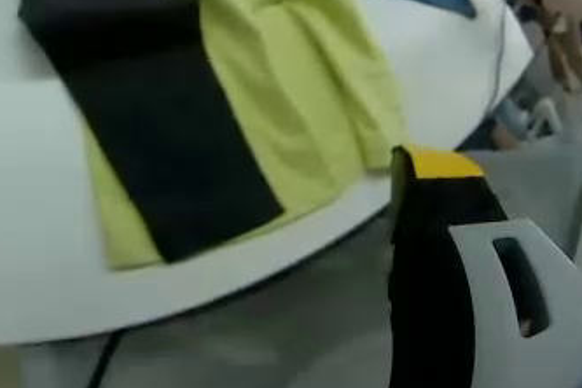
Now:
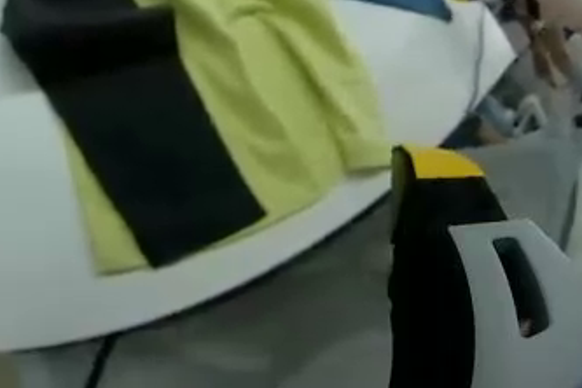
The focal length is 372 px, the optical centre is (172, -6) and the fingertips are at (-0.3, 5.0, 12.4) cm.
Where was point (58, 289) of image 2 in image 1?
[66, 284]
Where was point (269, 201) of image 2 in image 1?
[288, 198]
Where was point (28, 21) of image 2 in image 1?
[47, 7]
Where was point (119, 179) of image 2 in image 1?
[135, 171]
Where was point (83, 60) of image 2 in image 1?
[102, 47]
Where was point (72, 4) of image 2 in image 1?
out of view
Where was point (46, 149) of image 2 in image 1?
[60, 139]
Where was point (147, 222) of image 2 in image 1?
[162, 217]
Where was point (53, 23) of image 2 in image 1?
[72, 9]
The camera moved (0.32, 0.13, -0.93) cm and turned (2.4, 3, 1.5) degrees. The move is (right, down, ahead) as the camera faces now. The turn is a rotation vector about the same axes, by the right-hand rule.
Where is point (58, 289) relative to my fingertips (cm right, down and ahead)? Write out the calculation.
In image 1: (66, 284)
Lens distortion: too large to triangulate
Depth by eye ≈ 15.1 cm
Right of the camera ≈ -6.4 cm
Down from the camera ≈ 16.5 cm
From the fingertips = (right, down, depth) - fingertips = (-6.4, 16.5, 15.1) - (-0.3, 5.0, 12.4) = (-6.1, 11.5, 2.7) cm
Is that point where the fingertips would close? no
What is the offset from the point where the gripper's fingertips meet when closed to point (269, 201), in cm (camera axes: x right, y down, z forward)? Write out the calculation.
In image 1: (288, 198)
Lens distortion: too large to triangulate
Depth by eye ≈ 22.5 cm
Right of the camera ≈ 6.8 cm
Down from the camera ≈ 14.5 cm
From the fingertips = (right, down, depth) - fingertips = (6.8, 14.5, 22.5) - (-0.3, 5.0, 12.4) = (7.1, 9.5, 10.1) cm
Is that point where the fingertips would close? no
